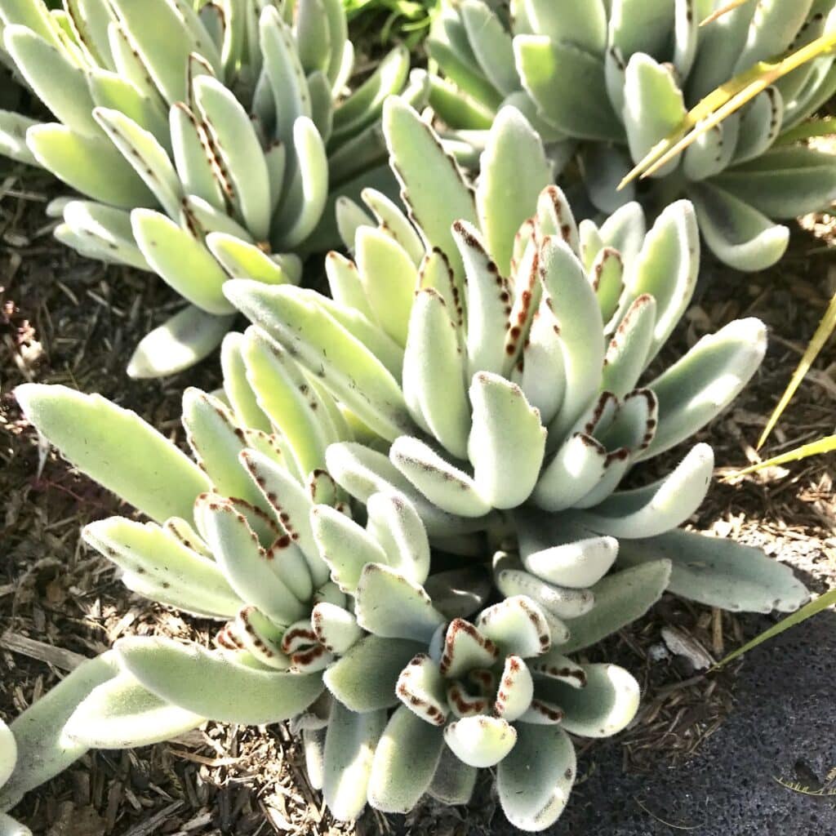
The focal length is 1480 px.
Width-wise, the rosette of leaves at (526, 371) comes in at 0.167 metres.
